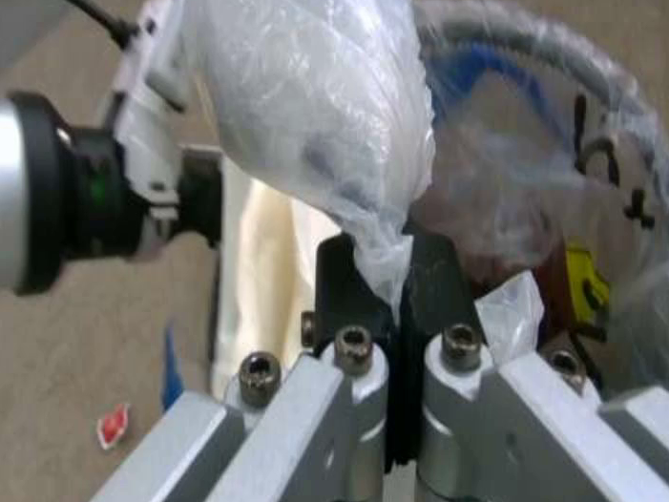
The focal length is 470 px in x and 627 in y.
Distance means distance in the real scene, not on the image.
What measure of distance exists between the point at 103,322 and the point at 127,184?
638 millimetres

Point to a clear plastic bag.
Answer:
(305,75)

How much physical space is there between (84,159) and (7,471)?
635 mm

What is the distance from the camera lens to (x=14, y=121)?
0.202m

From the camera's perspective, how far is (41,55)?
1383 mm

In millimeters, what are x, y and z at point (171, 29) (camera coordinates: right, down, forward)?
(-86, -88, 241)

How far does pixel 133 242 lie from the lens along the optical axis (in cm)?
23.4

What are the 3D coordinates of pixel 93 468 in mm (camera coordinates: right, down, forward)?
(-331, 223, 645)

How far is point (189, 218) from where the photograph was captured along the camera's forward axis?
0.818ft

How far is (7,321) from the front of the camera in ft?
2.746

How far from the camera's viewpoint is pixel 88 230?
21.8cm

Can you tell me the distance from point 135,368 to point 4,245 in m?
0.561

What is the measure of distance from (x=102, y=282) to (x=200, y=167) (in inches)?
26.73

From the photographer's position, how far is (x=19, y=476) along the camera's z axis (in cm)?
66.4

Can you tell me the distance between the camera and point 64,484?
2.111 ft
